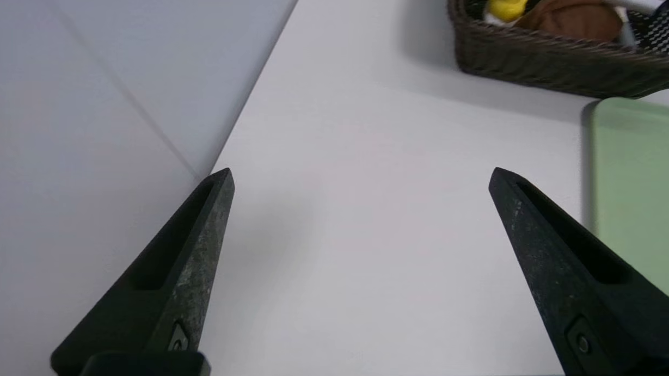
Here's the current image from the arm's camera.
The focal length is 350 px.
From the lens, the spot at pixel x=625, y=331 is about seven centimetres away.
The distance from the camera to the spot at pixel x=425, y=300 is thirty-five centimetres.
Measured in 3D, the distance from the spot at pixel x=357, y=288 to the spot at pixel x=625, y=331 is thirty centimetres.
The picture puts the spot at pixel x=530, y=66 at a depth of forty-one centimetres.
Depth-wise, the spot at pixel x=560, y=82 exceeds the spot at pixel x=357, y=288 by seven centimetres.
The distance between the lens and the spot at pixel x=259, y=165 is forty-two centimetres.
The spot at pixel x=175, y=78 appears at a camera distance of thirty-five centimetres.
